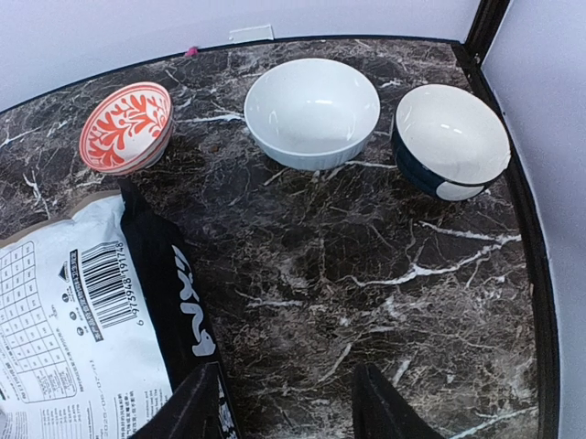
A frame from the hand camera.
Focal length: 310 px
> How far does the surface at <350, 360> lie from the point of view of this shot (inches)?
I'd estimate 9.5 in.
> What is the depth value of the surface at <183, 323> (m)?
I'd estimate 0.183 m.
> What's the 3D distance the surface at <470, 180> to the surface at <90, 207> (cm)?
31.2 cm
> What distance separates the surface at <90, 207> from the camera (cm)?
That's 18.5 cm.
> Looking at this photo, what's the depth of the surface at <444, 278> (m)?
Roughly 0.257 m.
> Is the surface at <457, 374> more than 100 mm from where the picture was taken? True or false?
True
